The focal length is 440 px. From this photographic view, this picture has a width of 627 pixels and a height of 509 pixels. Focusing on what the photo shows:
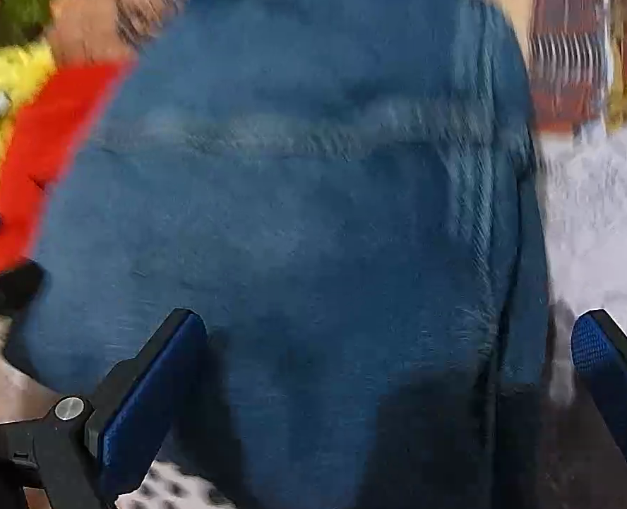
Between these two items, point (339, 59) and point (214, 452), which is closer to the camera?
point (214, 452)

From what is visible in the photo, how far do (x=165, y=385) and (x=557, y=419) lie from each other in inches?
5.47

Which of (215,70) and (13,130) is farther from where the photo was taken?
(13,130)

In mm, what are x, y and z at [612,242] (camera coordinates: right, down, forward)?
(131, -2, 159)

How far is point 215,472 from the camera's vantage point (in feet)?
0.363

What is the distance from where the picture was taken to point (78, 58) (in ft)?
1.489

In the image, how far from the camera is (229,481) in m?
0.109

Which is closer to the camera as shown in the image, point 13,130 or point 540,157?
point 540,157

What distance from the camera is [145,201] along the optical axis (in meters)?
0.168

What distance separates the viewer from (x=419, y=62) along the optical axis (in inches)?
5.45

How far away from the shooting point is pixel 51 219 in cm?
18.6

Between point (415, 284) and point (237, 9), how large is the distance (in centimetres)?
17.4

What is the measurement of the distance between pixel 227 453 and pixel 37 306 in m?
0.114

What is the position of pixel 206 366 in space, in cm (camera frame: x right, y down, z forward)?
(-3.1, 3.2, 11.9)

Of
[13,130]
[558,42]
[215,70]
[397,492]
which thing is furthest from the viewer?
[13,130]

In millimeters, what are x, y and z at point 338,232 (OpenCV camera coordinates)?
(7, -7, 130)

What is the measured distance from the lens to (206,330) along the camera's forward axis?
0.421 feet

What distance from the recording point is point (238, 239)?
0.466ft

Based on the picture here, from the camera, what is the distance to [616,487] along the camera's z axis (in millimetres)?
117

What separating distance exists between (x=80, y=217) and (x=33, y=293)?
41mm

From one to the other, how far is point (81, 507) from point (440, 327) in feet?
0.306

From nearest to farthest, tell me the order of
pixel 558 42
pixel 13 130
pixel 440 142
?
pixel 440 142
pixel 558 42
pixel 13 130

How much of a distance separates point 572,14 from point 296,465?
353mm
